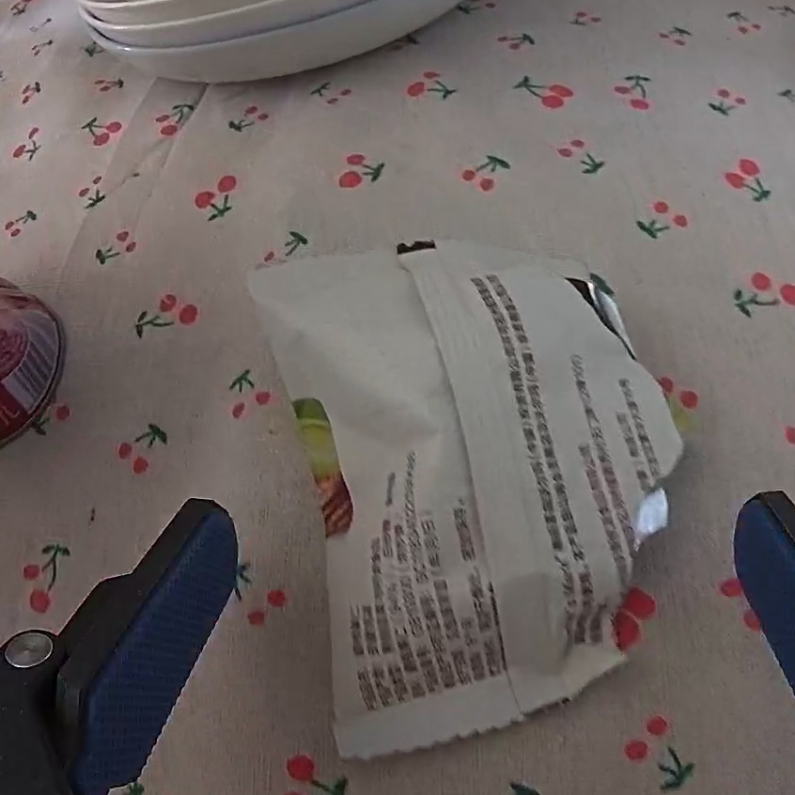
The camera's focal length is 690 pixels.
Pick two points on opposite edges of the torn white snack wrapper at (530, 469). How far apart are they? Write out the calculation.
Actual span ≈ 7.0 cm
Edge pixels: (323, 510), (681, 441)
Span in the image = √((681 − 323)² + (510 − 441)²) = 365 px
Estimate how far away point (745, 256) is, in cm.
16.9
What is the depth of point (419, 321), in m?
0.13
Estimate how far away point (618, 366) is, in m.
0.13
